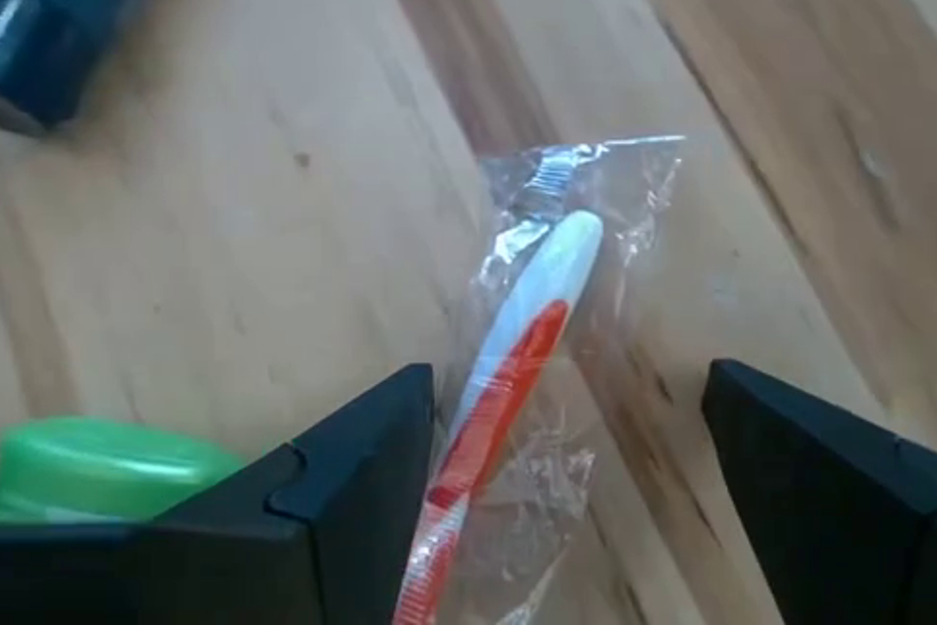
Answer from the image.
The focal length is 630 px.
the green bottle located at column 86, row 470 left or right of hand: Left.
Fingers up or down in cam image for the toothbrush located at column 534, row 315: Up.
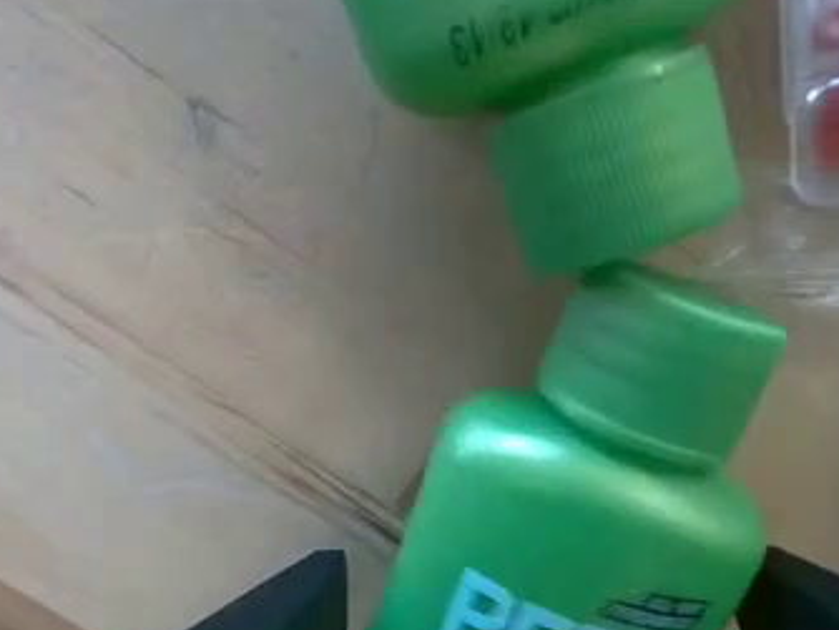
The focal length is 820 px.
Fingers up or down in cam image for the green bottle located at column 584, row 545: Up.
